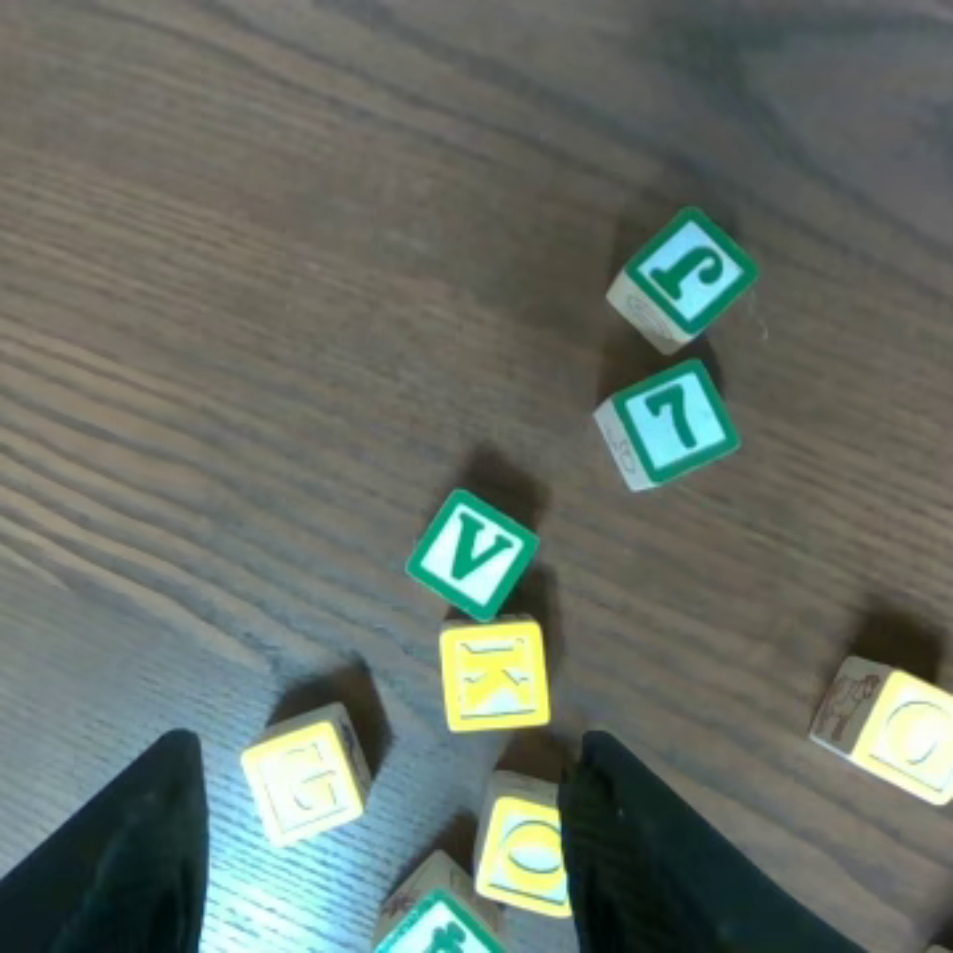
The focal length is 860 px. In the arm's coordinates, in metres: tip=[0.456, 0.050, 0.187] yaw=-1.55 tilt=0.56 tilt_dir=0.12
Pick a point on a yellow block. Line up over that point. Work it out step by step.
Yellow block: at (491, 652)
Where the gripper would land: (408, 637)
Gap right in the picture ≈ 0.025 m
Gap up in the picture ≈ -0.002 m
Picture right, in the arm's axes = (cos(yaw), sin(yaw)) = (cos(-1.55), sin(-1.55)) = (0.021, -1.000)
Picture up, in the arm's axes = (-sin(yaw), cos(yaw)) = (1.000, 0.021)
Move = gap right × picture right + gap up × picture up = 0.025 × (0.021, -1.000) + (-0.002) × (1.000, 0.021) = (-0.001, -0.025) m
Goal = tip + move = (0.456, 0.050) + (-0.001, -0.025) = (0.455, 0.025) m
Distance to move = √((-0.001)² + (-0.025)²) = 0.025 m
Lined up before the move (within 0.02 m)? 0.025 ≥ 0.02, so no
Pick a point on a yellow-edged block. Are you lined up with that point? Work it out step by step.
Yellow-edged block: at (303, 763)
Where the gripper would land: (408, 637)
Gap right in the picture ≈ -0.031 m
Gap up in the picture ≈ -0.035 m
Picture right, in the arm's axes = (cos(yaw), sin(yaw)) = (cos(-1.55), sin(-1.55)) = (0.021, -1.000)
Picture up, in the arm's axes = (-sin(yaw), cos(yaw)) = (1.000, 0.021)
Move = gap right × picture right + gap up × picture up = -0.031 × (0.021, -1.000) + (-0.035) × (1.000, 0.021) = (-0.036, 0.030) m
Goal = tip + move = (0.456, 0.050) + (-0.036, 0.030) = (0.420, 0.080) m
Distance to move = √((-0.036)² + 0.030²) = 0.047 m
Lined up (within 0.02 m)? 0.047 ≥ 0.02, so no
